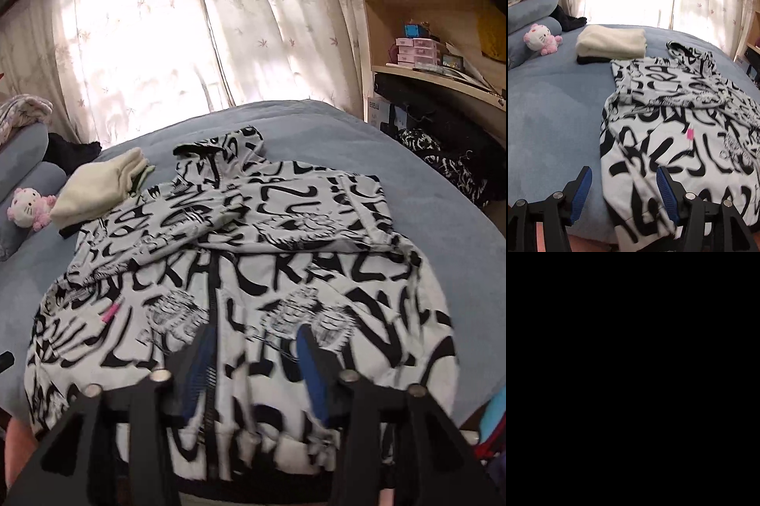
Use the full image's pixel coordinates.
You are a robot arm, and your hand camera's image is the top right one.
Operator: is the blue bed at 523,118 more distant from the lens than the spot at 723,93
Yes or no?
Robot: No.
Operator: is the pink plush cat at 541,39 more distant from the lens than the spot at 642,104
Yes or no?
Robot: Yes.
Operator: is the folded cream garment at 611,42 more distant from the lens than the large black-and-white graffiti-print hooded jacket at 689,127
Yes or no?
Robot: Yes.
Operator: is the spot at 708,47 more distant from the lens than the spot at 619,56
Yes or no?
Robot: Yes.
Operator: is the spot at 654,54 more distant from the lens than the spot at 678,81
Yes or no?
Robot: Yes.
